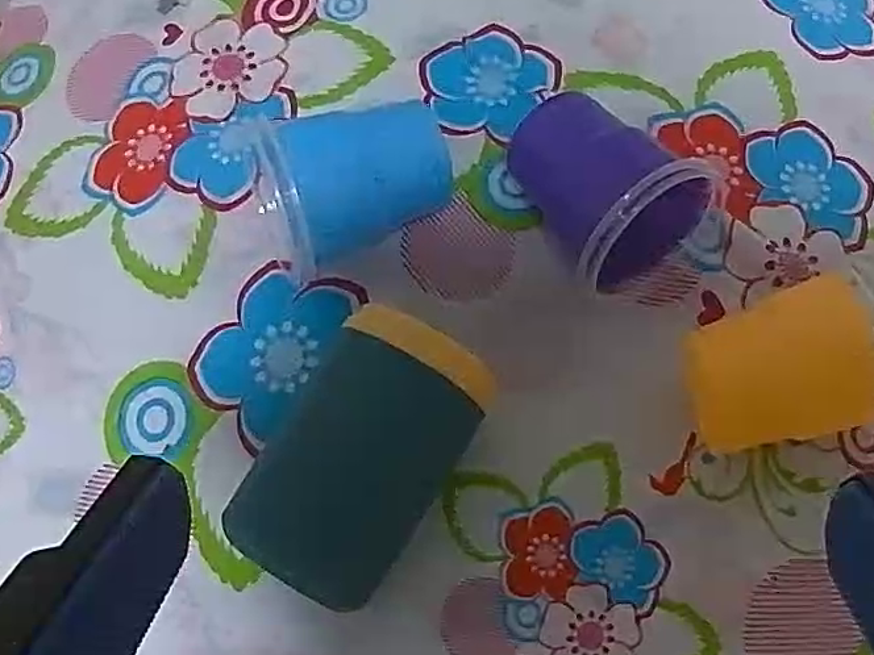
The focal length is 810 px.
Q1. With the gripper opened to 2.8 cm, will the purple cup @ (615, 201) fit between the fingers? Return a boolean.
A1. false

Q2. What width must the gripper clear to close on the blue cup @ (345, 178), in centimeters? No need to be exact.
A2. Somewhere near 6 cm.

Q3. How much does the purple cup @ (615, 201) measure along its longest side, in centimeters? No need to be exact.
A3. close to 9 cm

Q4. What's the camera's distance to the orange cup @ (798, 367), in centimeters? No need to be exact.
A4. Roughly 29 cm.

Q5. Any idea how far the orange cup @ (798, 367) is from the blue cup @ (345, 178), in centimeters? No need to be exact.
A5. Around 20 cm.

